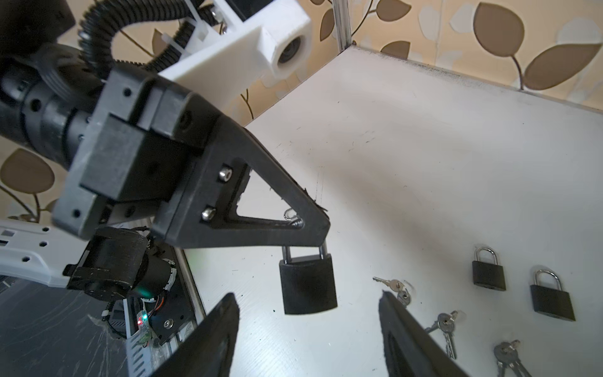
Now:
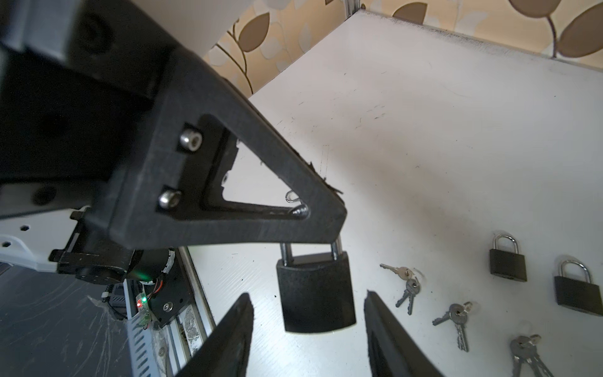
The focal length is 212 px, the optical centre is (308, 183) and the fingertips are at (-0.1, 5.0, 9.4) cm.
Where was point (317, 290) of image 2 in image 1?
[308, 281]
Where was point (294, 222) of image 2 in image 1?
[293, 231]
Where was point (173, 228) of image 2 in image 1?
[210, 234]
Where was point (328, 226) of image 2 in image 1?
[317, 234]
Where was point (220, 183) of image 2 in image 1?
[236, 202]
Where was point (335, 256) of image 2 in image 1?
[322, 256]
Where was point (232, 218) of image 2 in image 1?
[250, 228]
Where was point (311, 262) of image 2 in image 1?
[305, 261]
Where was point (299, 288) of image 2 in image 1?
[295, 280]
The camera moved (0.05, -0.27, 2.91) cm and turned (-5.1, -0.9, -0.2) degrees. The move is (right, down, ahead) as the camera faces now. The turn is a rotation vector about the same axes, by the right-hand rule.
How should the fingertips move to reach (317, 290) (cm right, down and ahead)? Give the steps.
In image 1: (308, 281)
Lens distortion: small
With the camera's turn undone = (308, 281) rotated by (5.1, 0.9, 0.2) degrees = (311, 259)
Shift in y = 259 - 290 = -31 px
Pixels from centre = 259 - 183 = 76 px
Depth = (focal length × move down - pixels from centre × move ahead) / shift = (212 × (-0.27) - 76 × 2.91) / (-31) = (-57.24 - 221.16) / (-31) = -278.4 / (-31) = 9.0 cm
Right of the camera ≈ 0.4 cm
Down from the camera ≈ 4.3 cm
From the fingertips = (right, down, depth) - fingertips = (0.4, 4.3, 9.0) - (-0.1, 5.0, 9.4) = (0.5, -0.7, -0.4) cm
Would closing now pinch that exact spot? yes
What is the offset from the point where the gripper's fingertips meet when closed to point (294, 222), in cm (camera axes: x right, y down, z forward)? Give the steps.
In image 1: (293, 231)
Lens distortion: small, but non-square pixels can throw off triangulation
Depth ≈ 8.2 cm
Right of the camera = (x - centre x) × depth / focal length = (294 - 308) × 8.2 / 212 = -0.5 cm
Down from the camera = (y - centre y) × depth / focal length = (222 - 183) × 8.2 / 212 = 1.5 cm
From the fingertips = (right, down, depth) - fingertips = (-0.5, 1.5, 8.2) - (-0.1, 5.0, 9.4) = (-0.4, -3.5, -1.2) cm
Would closing now pinch that exact spot? no
